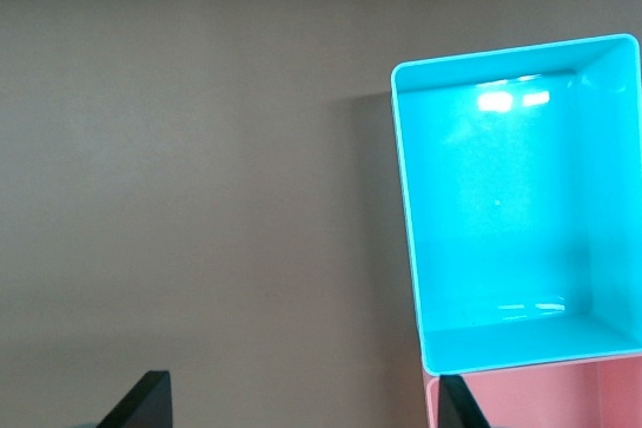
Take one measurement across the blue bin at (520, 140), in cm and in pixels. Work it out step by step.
Actual span: about 32.1 cm
Edge pixels: (512, 49), (547, 361)
Span in the image = sqrt((547 - 512)^2 + (361 - 49)^2) = 314 px
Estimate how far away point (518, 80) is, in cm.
53.5
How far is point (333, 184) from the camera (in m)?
0.552
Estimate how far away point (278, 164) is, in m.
0.550
